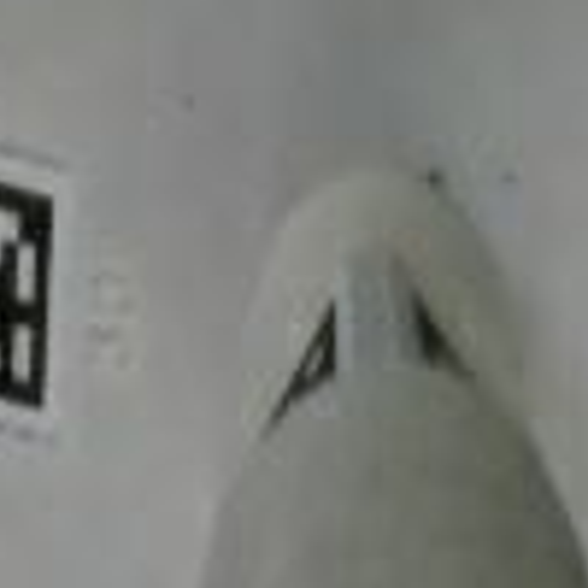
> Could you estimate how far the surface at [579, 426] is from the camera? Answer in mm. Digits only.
146
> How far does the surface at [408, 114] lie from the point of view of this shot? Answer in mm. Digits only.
141
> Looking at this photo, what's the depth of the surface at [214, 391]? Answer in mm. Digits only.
150
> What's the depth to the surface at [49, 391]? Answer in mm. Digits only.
152
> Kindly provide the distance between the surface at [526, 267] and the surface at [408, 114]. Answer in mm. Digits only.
23
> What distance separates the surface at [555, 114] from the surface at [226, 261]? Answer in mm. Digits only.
52
